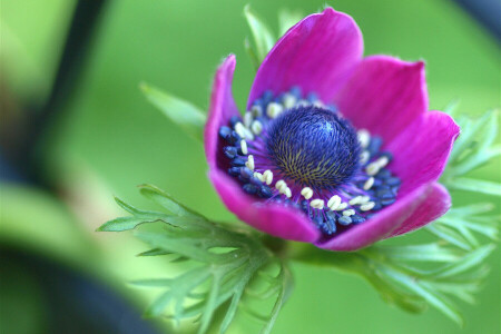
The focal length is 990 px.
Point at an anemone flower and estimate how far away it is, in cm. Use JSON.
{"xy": [330, 141], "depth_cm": 18.7}
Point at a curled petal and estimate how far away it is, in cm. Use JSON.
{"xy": [381, 223], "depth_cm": 16.1}
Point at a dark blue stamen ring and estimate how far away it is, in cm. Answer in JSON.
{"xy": [308, 160], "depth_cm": 18.9}
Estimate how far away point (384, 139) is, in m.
0.203
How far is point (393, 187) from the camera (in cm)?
19.6
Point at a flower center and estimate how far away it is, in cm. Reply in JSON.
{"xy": [313, 147], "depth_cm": 18.7}
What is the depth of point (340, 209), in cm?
19.2
